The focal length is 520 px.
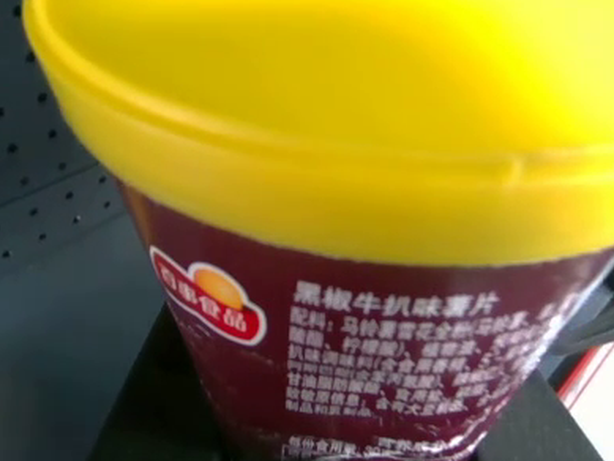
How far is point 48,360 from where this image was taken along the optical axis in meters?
0.303

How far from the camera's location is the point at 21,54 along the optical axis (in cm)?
26.3

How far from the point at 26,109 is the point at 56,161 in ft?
0.138

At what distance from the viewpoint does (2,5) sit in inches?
9.54

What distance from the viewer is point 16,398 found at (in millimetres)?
285

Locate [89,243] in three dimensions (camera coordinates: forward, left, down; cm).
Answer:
(36.4, 15.5, 1.0)

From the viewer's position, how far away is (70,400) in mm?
290

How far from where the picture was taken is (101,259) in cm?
35.6

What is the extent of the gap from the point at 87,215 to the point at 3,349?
4.12 inches

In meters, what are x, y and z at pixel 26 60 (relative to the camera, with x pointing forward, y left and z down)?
(0.267, 0.147, -0.088)

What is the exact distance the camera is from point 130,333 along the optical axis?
0.324 metres

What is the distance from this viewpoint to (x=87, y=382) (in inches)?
11.75

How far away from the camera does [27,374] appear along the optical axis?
0.967 ft

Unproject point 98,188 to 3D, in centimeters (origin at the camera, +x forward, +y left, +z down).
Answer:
(35.6, 14.4, -2.9)
